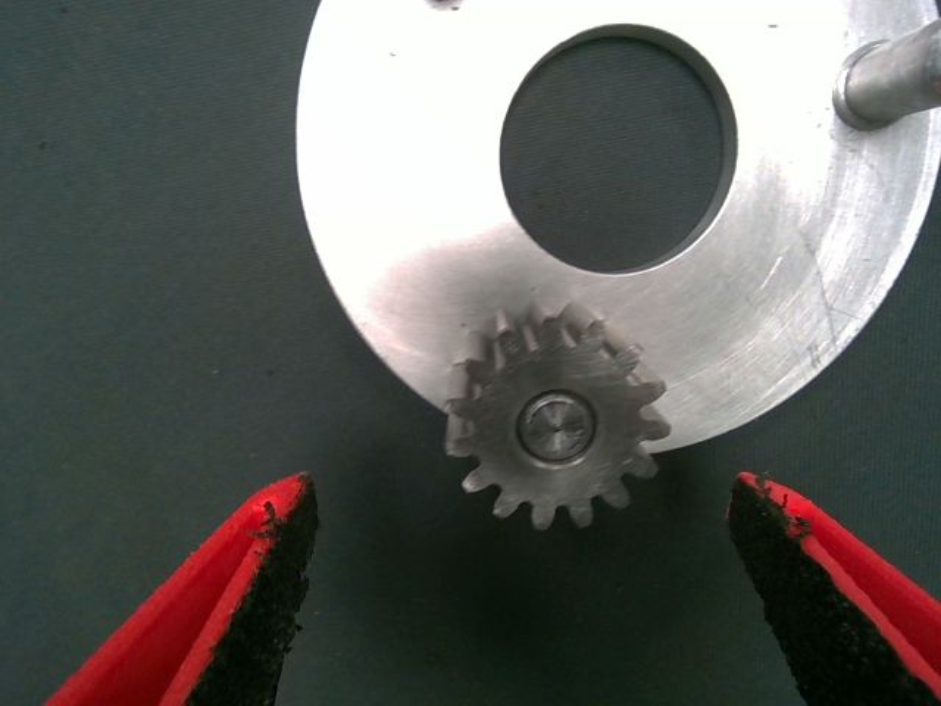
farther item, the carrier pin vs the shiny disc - the shiny disc
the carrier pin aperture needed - 14 mm
